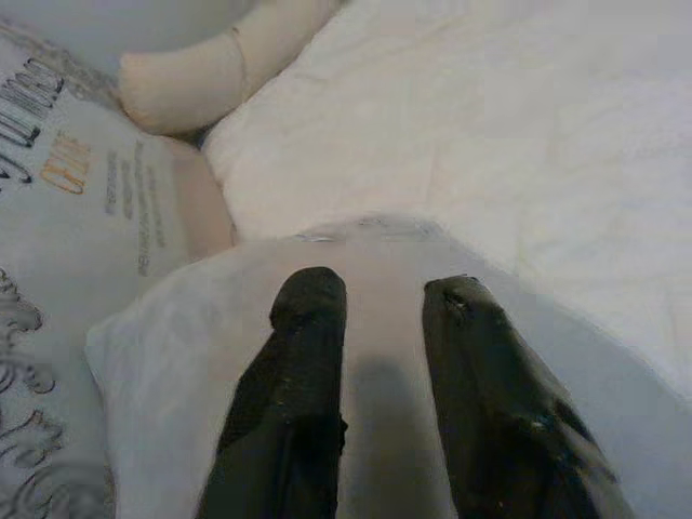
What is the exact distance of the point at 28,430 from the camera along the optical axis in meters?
0.226

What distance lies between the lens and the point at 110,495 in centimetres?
22.5

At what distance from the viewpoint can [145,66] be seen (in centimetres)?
92.3

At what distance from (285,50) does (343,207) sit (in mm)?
595

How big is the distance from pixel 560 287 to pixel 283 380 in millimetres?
297

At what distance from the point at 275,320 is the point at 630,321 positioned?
0.885ft

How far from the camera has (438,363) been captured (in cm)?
9.1

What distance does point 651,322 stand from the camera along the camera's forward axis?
0.269 m

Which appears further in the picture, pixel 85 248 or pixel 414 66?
pixel 414 66

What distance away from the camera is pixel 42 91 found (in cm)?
66.6

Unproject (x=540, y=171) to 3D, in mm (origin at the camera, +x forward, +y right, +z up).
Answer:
(395, 169, 81)

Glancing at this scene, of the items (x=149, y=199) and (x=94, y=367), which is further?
(x=149, y=199)

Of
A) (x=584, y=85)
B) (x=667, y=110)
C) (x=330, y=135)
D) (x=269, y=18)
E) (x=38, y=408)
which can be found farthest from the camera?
(x=269, y=18)

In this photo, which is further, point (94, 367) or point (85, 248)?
point (85, 248)

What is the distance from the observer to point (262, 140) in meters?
0.850

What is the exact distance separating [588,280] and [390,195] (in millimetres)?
246

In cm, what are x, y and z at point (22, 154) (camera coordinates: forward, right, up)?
(46.3, -34.4, 11.4)

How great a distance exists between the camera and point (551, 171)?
1.271 feet

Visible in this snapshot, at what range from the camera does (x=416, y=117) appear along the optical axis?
1.882 feet

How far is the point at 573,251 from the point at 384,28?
65.1cm

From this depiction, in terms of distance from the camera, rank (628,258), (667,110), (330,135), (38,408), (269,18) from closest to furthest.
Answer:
(38,408), (628,258), (667,110), (330,135), (269,18)

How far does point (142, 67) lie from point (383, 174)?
67.9 cm

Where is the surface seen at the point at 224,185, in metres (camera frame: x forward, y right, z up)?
(0.814, -0.231, 0.141)
